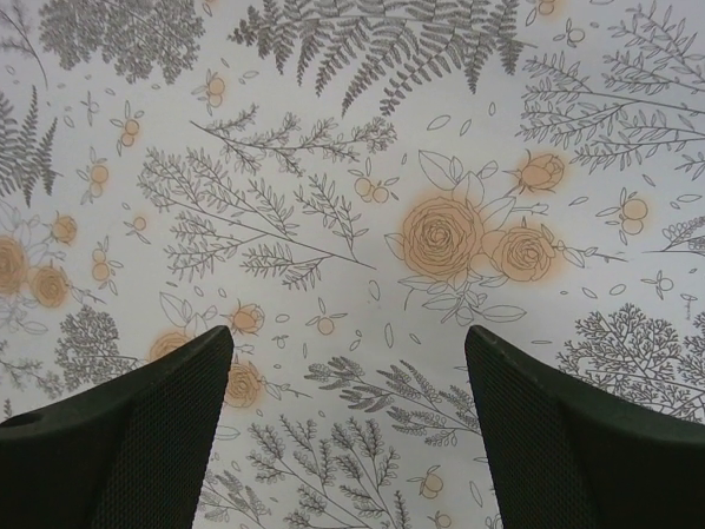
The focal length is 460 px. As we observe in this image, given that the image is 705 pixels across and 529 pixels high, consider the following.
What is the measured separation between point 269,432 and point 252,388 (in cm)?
2.7

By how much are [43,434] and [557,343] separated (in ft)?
0.695

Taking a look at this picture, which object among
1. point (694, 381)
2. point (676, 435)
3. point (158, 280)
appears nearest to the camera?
point (676, 435)

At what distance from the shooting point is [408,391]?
23.9 cm

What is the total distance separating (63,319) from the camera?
0.972 feet

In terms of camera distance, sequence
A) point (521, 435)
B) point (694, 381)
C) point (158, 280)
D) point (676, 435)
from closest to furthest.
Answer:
point (676, 435)
point (521, 435)
point (694, 381)
point (158, 280)

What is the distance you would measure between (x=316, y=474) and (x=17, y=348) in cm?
22.1

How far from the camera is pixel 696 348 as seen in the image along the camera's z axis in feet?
0.673

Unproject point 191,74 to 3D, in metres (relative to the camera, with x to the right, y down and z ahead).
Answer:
(-0.093, -0.110, 0.269)

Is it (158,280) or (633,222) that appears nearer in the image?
(633,222)

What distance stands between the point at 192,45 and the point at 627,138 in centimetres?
23.6

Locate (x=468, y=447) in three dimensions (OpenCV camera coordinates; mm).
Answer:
(59, 93, 231)

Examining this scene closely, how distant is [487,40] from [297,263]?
14.7 centimetres

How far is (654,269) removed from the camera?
209mm

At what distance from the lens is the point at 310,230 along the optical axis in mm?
252

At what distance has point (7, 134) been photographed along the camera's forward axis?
0.306m

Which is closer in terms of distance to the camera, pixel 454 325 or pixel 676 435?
pixel 676 435

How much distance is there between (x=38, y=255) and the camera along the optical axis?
30.1cm

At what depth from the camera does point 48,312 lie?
29.9 centimetres

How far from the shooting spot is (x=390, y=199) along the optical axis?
0.788 ft

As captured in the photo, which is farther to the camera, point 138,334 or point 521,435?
point 138,334

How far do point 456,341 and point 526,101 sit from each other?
0.396ft

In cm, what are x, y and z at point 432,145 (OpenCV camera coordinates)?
(4.0, -6.0, 23.4)
